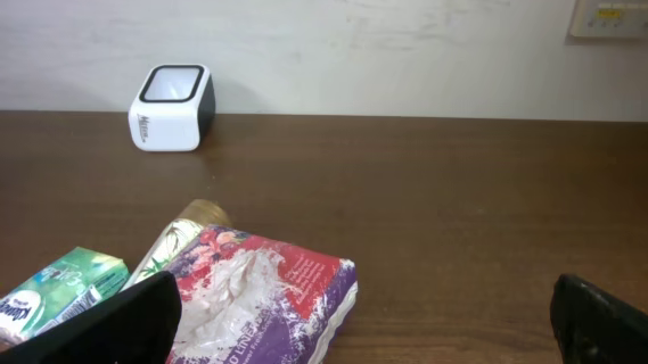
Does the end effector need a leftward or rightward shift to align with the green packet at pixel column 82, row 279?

Left for the green packet at pixel column 82, row 279.

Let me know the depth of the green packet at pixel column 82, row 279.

About 27.1 cm.

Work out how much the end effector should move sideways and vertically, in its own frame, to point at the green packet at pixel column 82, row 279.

Move 20.7 cm left and 12.4 cm down.

